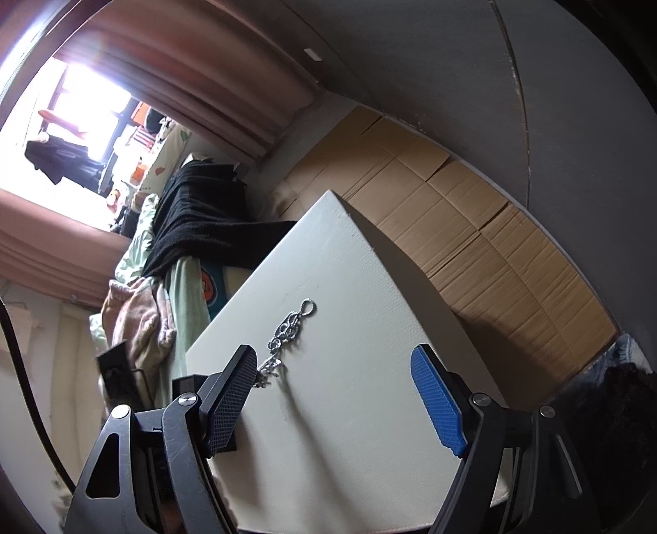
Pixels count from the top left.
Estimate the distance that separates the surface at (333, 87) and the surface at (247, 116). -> 52.1cm.
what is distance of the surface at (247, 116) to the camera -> 118.6cm.
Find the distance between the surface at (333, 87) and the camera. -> 110.6cm.
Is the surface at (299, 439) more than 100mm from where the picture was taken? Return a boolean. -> True
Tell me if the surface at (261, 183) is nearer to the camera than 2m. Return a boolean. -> True
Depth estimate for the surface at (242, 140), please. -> 125.7cm.
